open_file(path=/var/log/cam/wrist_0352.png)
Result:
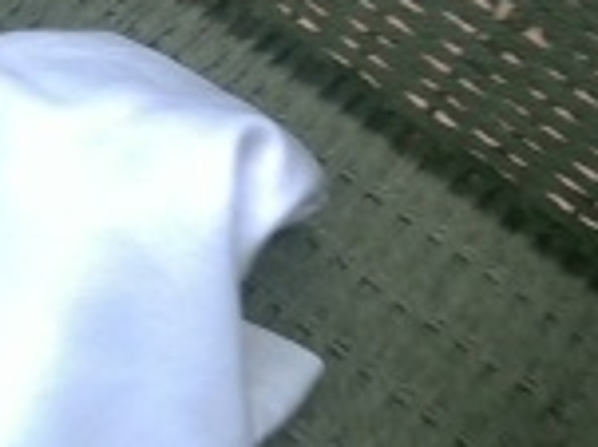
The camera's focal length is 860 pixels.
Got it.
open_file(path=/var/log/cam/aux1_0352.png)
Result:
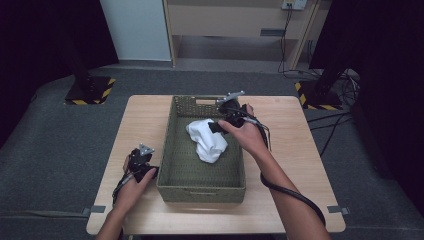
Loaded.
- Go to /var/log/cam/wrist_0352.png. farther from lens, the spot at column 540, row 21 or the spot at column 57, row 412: spot at column 540, row 21
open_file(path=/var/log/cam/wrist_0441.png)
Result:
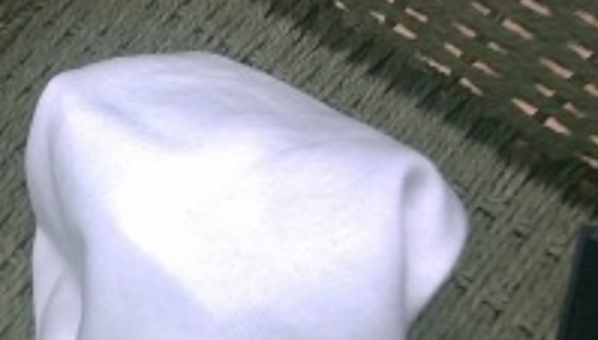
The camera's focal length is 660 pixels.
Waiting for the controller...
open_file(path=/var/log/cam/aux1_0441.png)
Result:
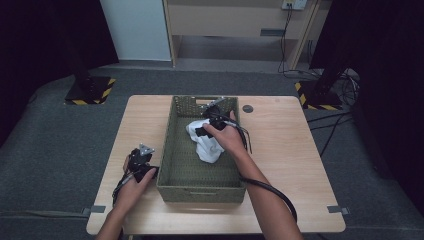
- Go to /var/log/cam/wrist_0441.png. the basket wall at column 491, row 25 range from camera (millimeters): 210
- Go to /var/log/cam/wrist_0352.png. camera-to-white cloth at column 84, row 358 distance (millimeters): 182
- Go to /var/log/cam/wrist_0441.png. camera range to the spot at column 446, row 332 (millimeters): 199
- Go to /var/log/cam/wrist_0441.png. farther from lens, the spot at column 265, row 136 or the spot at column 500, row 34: spot at column 500, row 34
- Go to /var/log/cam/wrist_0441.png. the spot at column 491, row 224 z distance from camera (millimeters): 217
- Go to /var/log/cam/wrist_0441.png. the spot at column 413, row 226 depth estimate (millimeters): 131
